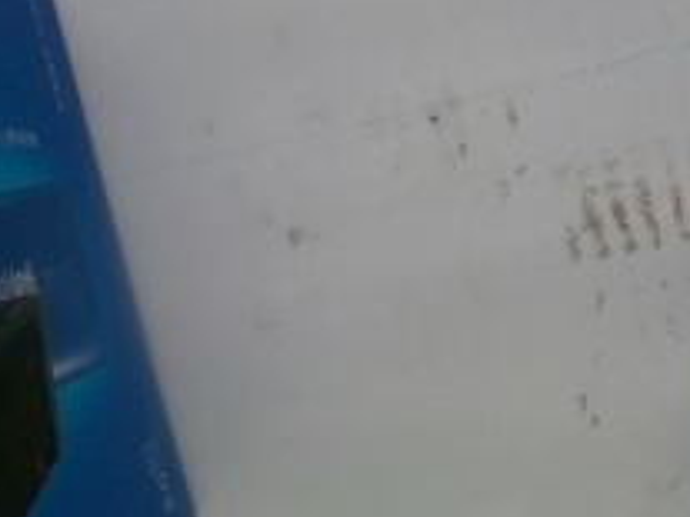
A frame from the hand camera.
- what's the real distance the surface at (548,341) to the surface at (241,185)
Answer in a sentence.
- The Euclidean distance from the surface at (548,341) to the surface at (241,185) measures 5.8 inches.
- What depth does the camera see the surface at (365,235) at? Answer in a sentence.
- From the viewpoint of this photo, the surface at (365,235) is 12.2 inches away.
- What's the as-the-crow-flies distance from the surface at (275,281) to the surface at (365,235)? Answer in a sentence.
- A string stretched from the surface at (275,281) to the surface at (365,235) would measure 1.7 inches.
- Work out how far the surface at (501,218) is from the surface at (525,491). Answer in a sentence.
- Taking depth into account, the surface at (501,218) and the surface at (525,491) are 4.8 inches apart.
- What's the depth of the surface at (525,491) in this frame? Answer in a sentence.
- In camera coordinates, the surface at (525,491) has a depth of 12.7 inches.
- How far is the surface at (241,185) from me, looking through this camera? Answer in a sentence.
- Measured from the camera, the surface at (241,185) is 12.2 inches away.
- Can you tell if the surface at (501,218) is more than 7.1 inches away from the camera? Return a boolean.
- True
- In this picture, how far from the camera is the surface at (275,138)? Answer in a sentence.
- Along the camera's viewing axis, the surface at (275,138) is 12.1 inches out.
